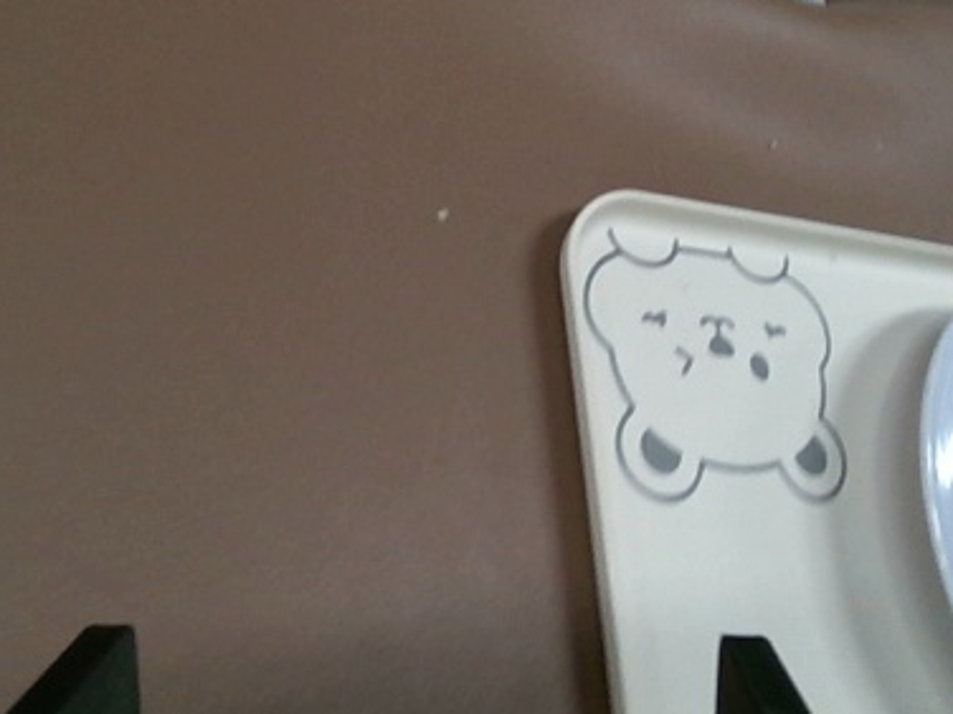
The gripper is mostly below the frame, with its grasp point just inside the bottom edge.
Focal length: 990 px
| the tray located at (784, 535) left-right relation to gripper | Right. |
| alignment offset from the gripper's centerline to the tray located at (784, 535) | Right by 12 cm, down by 3 cm. |
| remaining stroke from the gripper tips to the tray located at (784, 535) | 19 cm. |
